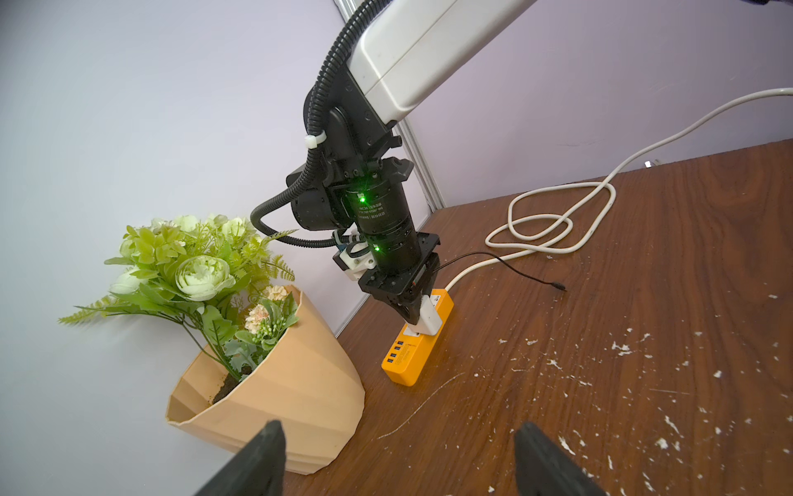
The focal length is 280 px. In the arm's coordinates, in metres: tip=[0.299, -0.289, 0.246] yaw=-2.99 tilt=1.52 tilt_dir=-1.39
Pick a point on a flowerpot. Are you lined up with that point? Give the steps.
Flowerpot: at (295, 386)
Spot straight below the gripper: below the picture
Error right in the picture ≈ -0.178 m
Error up in the picture ≈ 0.148 m
Picture right, in the arm's axes = (cos(yaw), sin(yaw)) = (cos(-2.99), sin(-2.99)) = (-0.989, -0.151)
Picture up, in the arm's axes = (-sin(yaw), cos(yaw)) = (0.151, -0.989)
Move = error right * picture right + error up * picture up = -0.178 * (-0.989, -0.151) + 0.148 * (0.151, -0.989) = (0.198, -0.119) m
New position = tip + move = (0.299, -0.289) + (0.198, -0.119) = (0.497, -0.408) m
Distance to move = sqrt(0.198^2 + (-0.119)^2) = 0.231 m
Lined up (within 0.02 m)? 0.231 >= 0.02, so no
